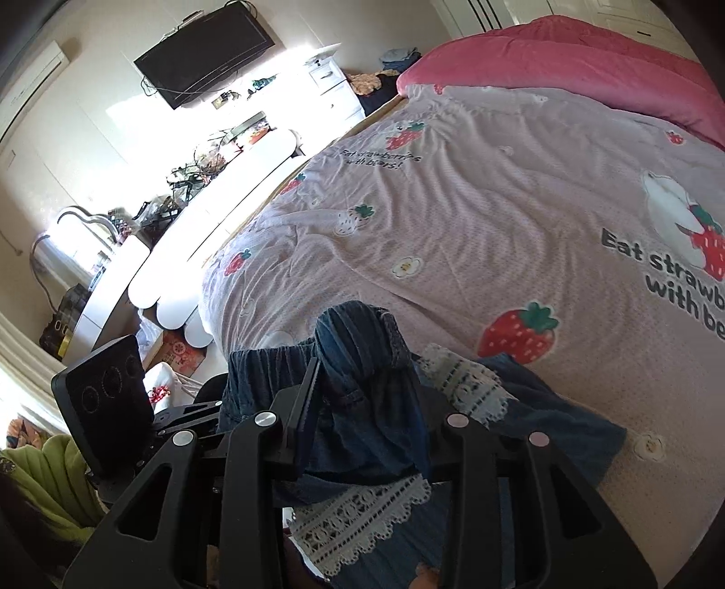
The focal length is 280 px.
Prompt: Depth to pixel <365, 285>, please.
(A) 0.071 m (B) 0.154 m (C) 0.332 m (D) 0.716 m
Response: C

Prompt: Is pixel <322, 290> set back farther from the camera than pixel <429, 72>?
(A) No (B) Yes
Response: A

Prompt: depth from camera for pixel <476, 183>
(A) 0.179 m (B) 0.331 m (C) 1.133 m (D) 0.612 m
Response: B

